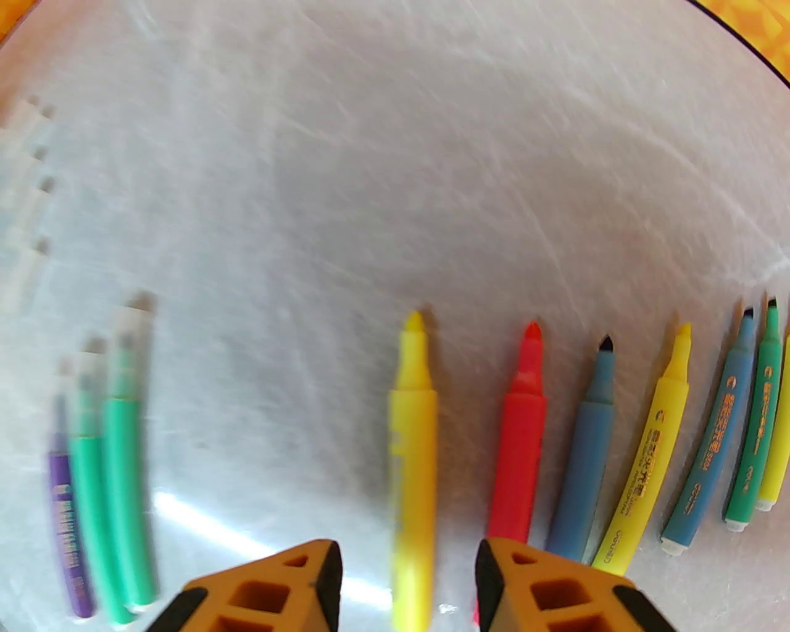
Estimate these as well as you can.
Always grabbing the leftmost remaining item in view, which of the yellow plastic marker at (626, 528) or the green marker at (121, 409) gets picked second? The yellow plastic marker.
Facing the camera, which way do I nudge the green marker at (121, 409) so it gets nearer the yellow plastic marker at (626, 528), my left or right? Left.
